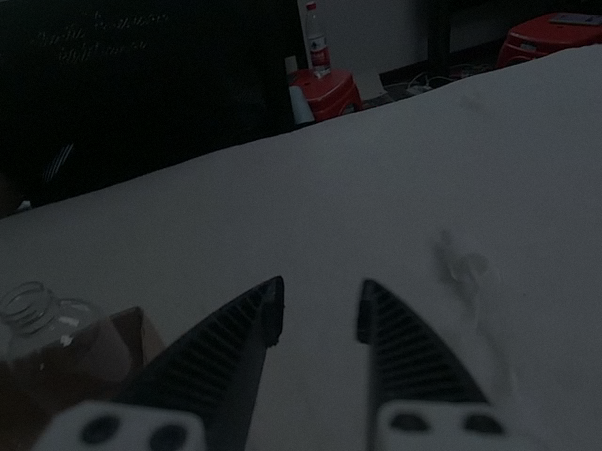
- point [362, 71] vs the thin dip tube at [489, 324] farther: Point [362, 71].
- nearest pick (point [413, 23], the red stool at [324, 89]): The red stool at [324, 89].
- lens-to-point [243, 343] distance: 0.3 feet.
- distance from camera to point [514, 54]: 4.5 feet.
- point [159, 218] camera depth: 1.3 feet.
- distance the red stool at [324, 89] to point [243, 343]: 4.1 feet.
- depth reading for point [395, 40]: 6.2 feet.
